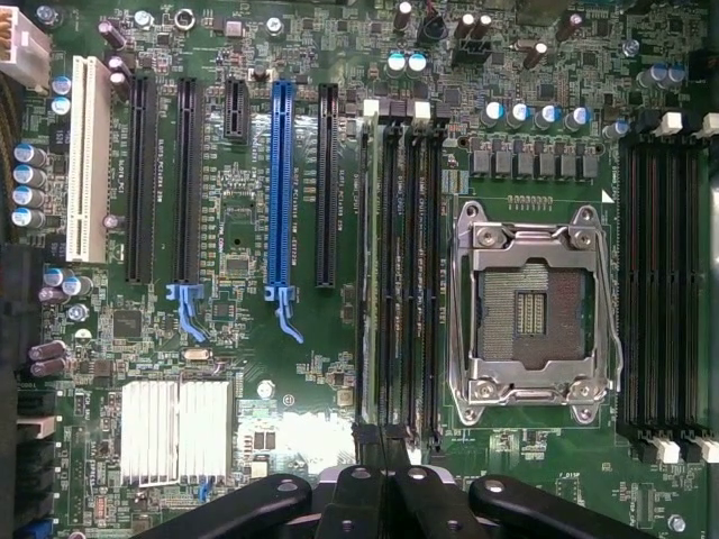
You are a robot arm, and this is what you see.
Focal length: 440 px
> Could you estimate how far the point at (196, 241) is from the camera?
0.200 meters
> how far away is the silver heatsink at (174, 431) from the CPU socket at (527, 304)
0.169 meters
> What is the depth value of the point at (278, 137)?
0.198 meters
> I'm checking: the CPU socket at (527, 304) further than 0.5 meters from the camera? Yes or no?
no
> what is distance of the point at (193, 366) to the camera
0.199 meters
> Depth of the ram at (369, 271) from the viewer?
0.204 meters
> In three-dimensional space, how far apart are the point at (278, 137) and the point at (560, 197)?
0.136 meters
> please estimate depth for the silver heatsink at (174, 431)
0.191 meters
